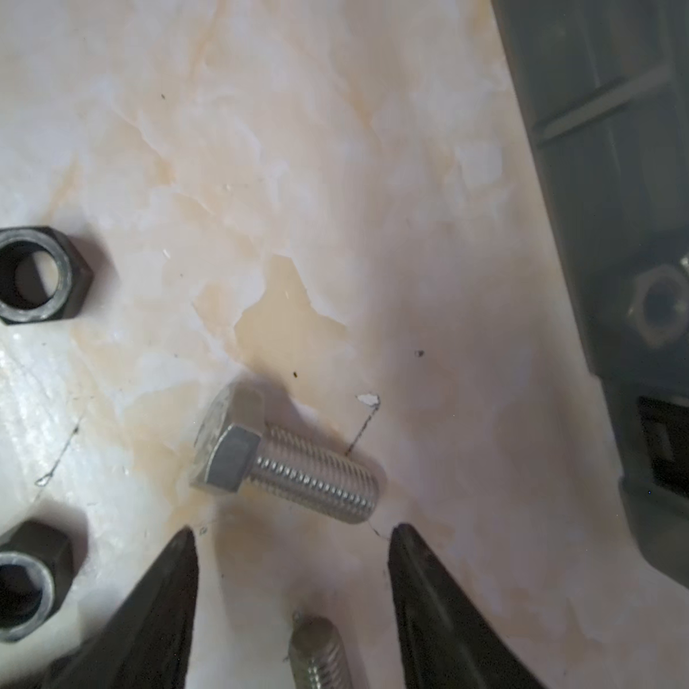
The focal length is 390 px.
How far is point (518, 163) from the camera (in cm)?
12.5
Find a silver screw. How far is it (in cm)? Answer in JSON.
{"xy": [317, 656], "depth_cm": 10.5}
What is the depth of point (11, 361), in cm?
9.8
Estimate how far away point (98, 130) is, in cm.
10.0
